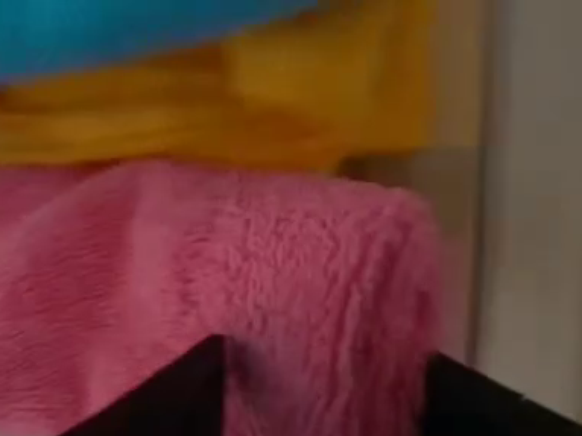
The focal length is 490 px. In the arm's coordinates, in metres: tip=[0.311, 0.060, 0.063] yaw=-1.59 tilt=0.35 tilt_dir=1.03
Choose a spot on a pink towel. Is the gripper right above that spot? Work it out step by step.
Pink towel: pixel (315, 304)
Going straight down, the gripper lands at: (318, 363)
Offset right in the picture ≈ 0.004 m
Offset up in the picture ≈ 0.017 m
Picture right, in the arm's axes = (cos(yaw), sin(yaw)) = (cos(-1.59), sin(-1.59)) = (-0.019, -1.000)
Picture up, in the arm's axes = (-sin(yaw), cos(yaw)) = (1.000, -0.019)
Move = offset right × picture right + offset up × picture up = 0.004 × (-0.019, -1.000) + 0.017 × (1.000, -0.019) = (0.017, -0.004) m
Target = tip + move = (0.311, 0.060) + (0.017, -0.004) = (0.328, 0.056) m
Distance to move = √(0.017² + (-0.004)²) = 0.017 m
Lined up (within 0.02 m)? 0.017 < 0.02, so yes
